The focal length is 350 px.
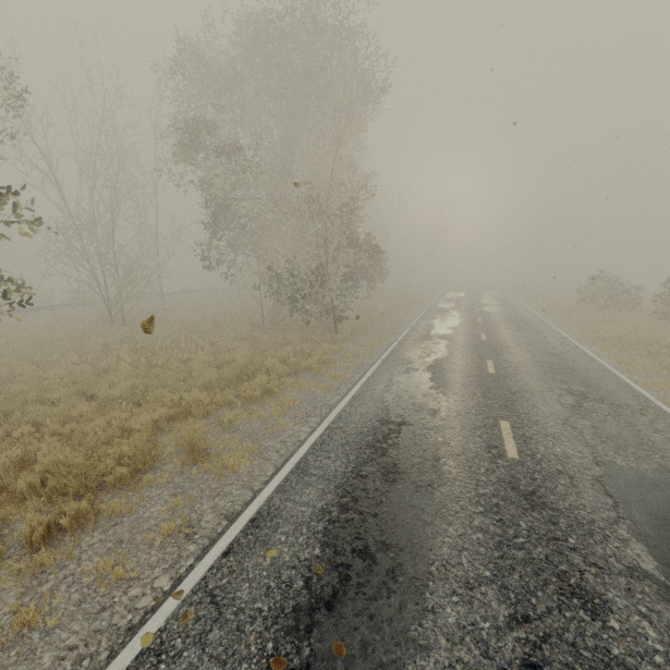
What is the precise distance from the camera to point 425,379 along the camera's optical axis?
10.2m

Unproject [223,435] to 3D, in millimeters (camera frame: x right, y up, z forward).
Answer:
(-2408, -2176, 7552)

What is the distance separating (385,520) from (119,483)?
14.6 feet

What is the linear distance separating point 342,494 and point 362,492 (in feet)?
0.96

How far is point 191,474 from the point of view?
6.14 m

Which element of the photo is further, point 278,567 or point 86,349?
point 86,349

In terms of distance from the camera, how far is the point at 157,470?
20.6ft

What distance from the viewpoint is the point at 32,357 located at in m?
13.0

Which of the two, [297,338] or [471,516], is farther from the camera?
[297,338]

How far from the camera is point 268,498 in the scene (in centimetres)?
522

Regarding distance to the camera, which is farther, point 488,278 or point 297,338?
point 488,278

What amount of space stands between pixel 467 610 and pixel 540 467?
3.13 meters

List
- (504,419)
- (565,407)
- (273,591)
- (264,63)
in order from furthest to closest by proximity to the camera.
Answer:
(264,63), (565,407), (504,419), (273,591)

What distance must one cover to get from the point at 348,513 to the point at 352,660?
5.98ft

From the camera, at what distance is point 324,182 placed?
14521 mm

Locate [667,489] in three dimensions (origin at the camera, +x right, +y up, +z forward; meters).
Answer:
(4.88, -2.27, 5.18)

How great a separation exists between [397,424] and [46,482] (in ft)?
20.8

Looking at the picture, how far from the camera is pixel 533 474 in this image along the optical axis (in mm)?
5517

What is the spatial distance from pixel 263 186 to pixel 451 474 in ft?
53.8

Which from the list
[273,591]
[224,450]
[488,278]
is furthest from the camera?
[488,278]

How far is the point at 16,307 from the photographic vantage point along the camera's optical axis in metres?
29.0

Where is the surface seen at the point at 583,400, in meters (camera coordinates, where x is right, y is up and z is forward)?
(6.02, -1.59, 8.50)
